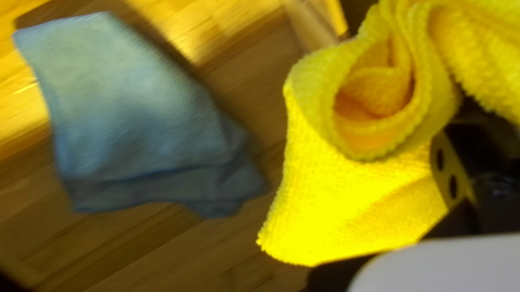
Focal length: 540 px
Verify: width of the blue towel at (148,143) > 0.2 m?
No

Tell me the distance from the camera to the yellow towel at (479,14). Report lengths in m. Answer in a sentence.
As far as I can tell, the yellow towel at (479,14) is 0.124 m from the camera.

